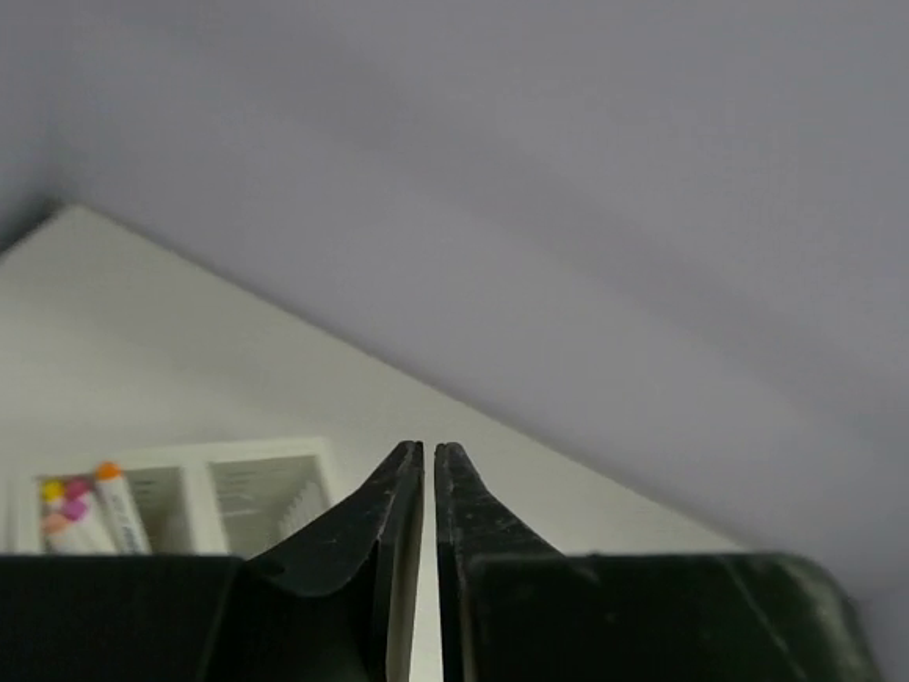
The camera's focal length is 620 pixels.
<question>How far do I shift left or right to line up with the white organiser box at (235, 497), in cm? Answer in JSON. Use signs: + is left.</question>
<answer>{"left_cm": 14.8}</answer>
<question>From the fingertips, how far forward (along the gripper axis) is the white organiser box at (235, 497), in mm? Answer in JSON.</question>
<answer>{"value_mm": 132}</answer>
